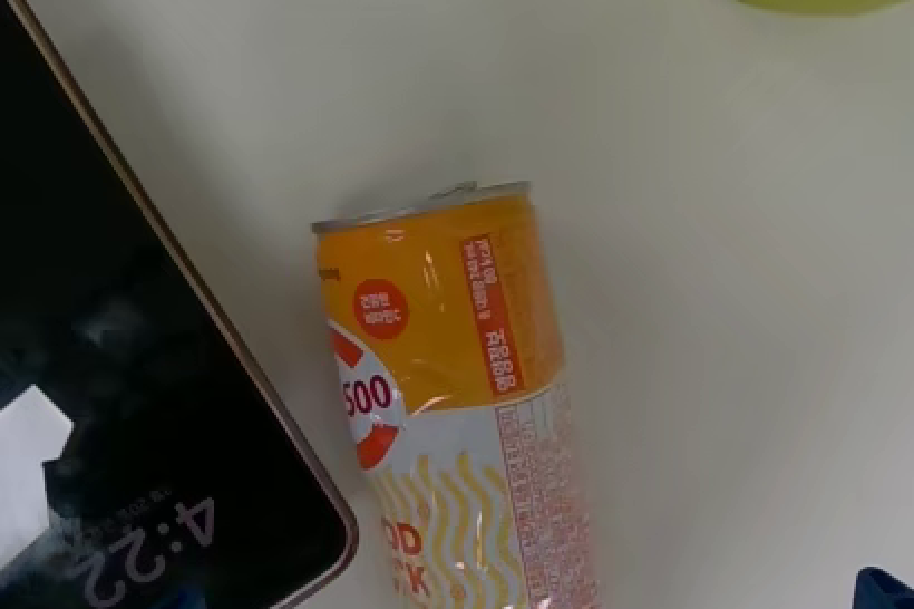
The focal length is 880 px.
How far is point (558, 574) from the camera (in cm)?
19.9
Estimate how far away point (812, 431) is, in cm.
27.5
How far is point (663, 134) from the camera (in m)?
0.25
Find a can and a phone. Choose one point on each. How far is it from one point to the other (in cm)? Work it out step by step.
Can: at (446, 344), depth ≈ 18.6 cm
Phone: at (132, 440), depth ≈ 18.2 cm
Offset in the image plane ≈ 6.9 cm
Depth offset = 18.6 - 18.2 = 0.4 cm
Distance = √(offset in the image plane² + depth offset²) = √(6.9² + 0.4²) = 6.9 cm
